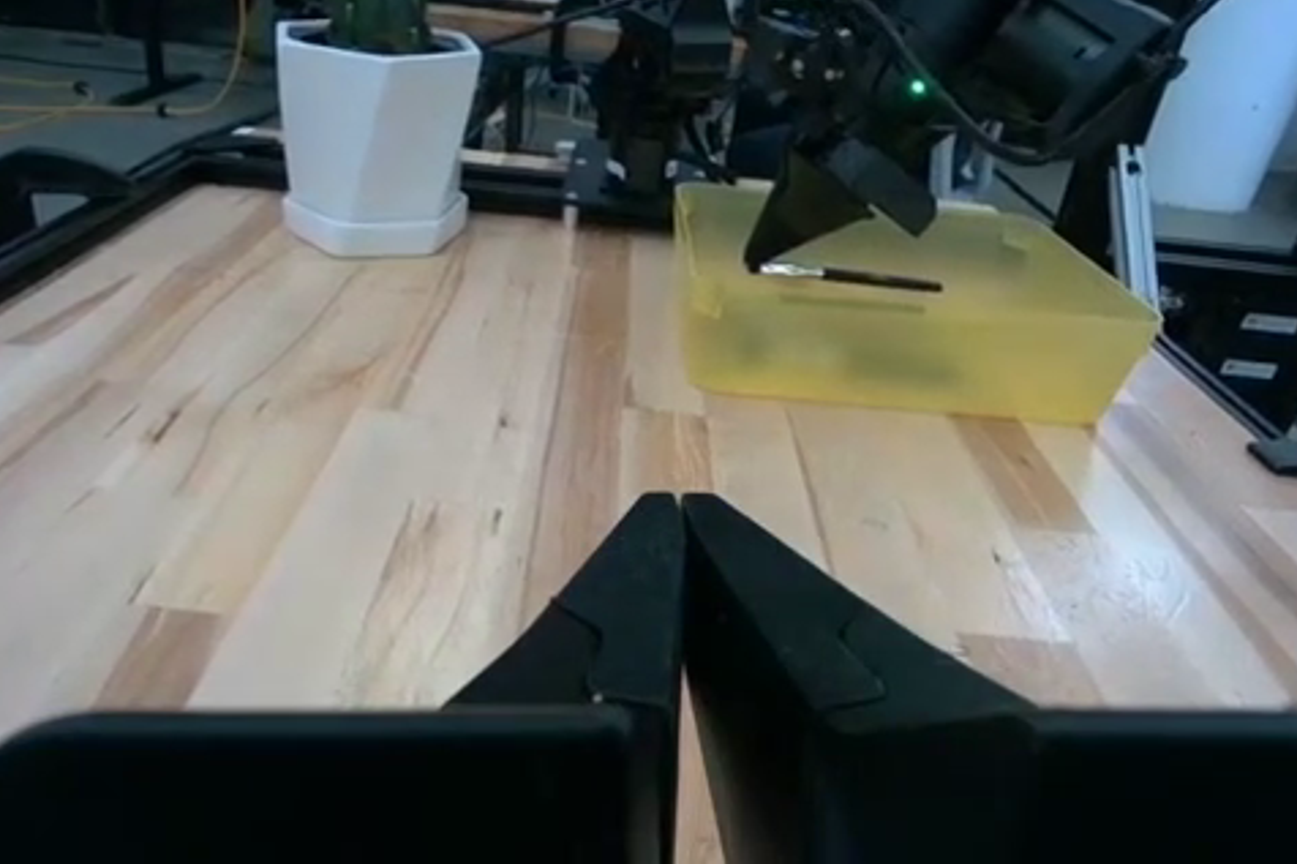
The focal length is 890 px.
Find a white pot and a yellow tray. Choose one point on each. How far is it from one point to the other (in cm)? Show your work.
White pot: pixel (374, 110), depth ≈ 56.0 cm
Yellow tray: pixel (1023, 344), depth ≈ 47.1 cm
Gap in the image plane ≈ 40.1 cm
Depth gap = 56.0 − 47.1 = 8.9 cm
Total distance = √(gap in the image plane² + depth gap²) = √(40.1² + 8.9²) = 41.1 cm
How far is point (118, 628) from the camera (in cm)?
30.0
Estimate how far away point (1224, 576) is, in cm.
38.5
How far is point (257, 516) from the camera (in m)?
0.360
